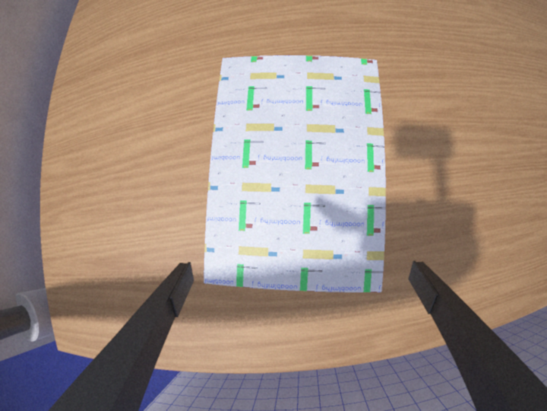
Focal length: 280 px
Input: How much approach distance remains between the fingertips and the sheet of paper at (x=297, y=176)? No need to be exact. Spell it out.
Output: twenty centimetres
Input: Give the straight-line distance between point (x=238, y=344) and the tool tip. No need to be exact. Spell it out.
Output: twenty-three centimetres
Input: How far do the fingertips need to slide left or right to match up with point (x=362, y=155)? No need to be exact. Spell it out.
Output: right eight centimetres
Input: Should the end effector go left or right so it's aligned with point (x=57, y=217)?
Output: left
Input: Depth of point (x=57, y=217) from the viewer? No need to be exact. Spell it out.
Output: thirty-five centimetres
